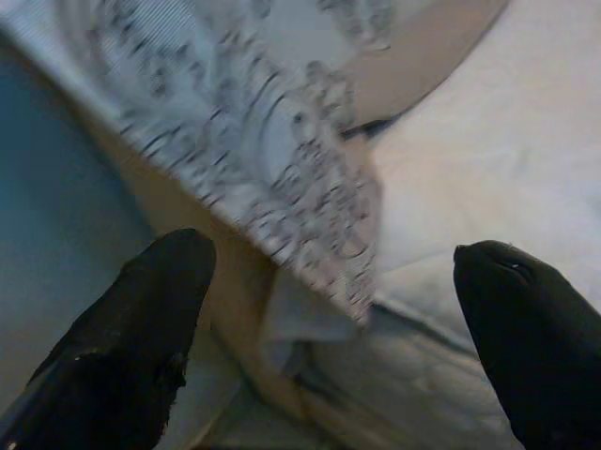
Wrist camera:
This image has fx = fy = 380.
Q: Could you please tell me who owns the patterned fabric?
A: Can't tell from the photo.
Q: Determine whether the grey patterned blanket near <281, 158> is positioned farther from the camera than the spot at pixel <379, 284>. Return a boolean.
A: False
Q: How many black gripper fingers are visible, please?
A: Two.
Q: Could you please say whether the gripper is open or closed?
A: The gripper is open, with its fingers apart.
